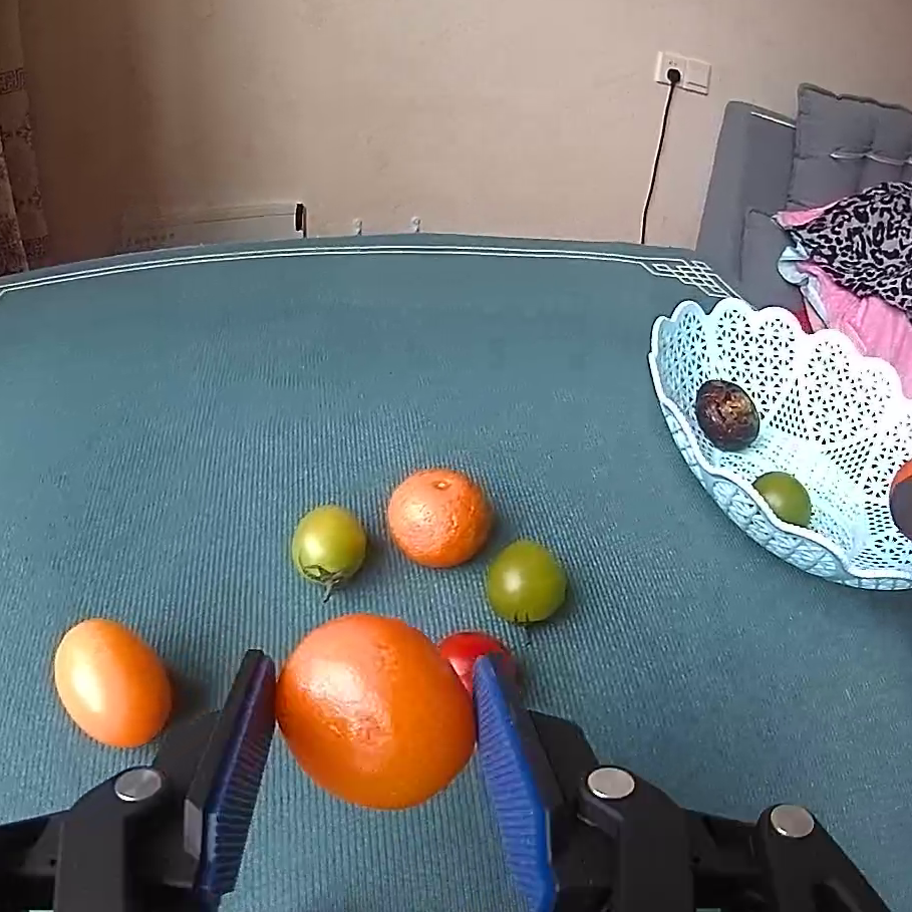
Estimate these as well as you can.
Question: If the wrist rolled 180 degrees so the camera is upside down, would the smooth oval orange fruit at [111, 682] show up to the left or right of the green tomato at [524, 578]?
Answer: right

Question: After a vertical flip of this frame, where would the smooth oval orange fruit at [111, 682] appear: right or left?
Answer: left

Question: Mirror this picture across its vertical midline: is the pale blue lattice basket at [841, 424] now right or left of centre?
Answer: left

